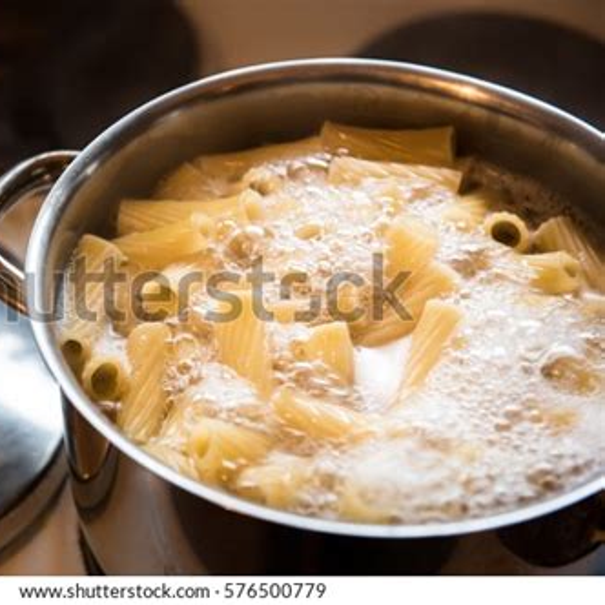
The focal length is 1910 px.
i need the depth for the rigatoni pasta @ column 144, row 381
Give it in centimetres. Tell me briefly. 61.1 centimetres, roughly.
The pasta tube @ column 392, row 143 — how long is it in centimetres? Tell me briefly. Around 4.7 centimetres, longest side.
Let me check the distance from the rigatoni pasta @ column 144, row 381 to the pasta tube @ column 392, row 143. Give it in centimetres. Tell me briefly. 13.7 centimetres or so.
Checking: how far is the pasta tube @ column 392, row 143 from my camera right now in centimetres? Tell me briefly. Roughly 67.7 centimetres from the viewpoint.
